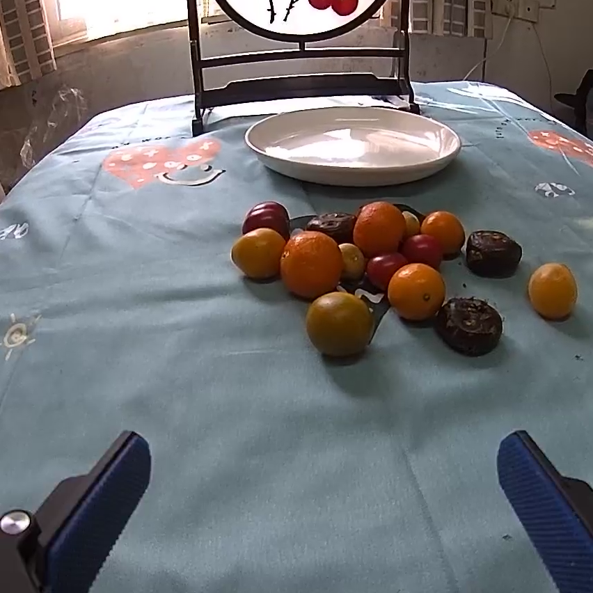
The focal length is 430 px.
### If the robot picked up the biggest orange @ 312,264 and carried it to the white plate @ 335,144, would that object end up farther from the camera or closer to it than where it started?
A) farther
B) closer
A) farther

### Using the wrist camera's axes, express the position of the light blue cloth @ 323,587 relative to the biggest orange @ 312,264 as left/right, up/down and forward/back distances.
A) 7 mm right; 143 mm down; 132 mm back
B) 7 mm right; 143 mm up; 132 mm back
A) 7 mm right; 143 mm down; 132 mm back

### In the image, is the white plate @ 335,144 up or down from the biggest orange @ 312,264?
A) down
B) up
B) up

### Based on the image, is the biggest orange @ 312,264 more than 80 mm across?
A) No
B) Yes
A) No

